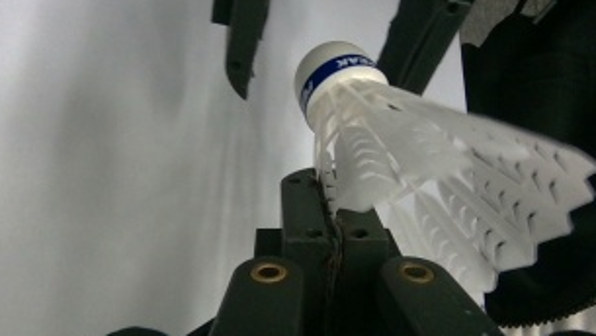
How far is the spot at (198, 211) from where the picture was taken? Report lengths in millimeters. 186 mm.
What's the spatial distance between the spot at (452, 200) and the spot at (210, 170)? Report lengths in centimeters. 12.1 cm.
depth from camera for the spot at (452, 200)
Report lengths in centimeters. 10.0 cm.
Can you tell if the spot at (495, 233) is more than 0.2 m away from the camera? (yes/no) No.
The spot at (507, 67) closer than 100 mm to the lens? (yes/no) No.
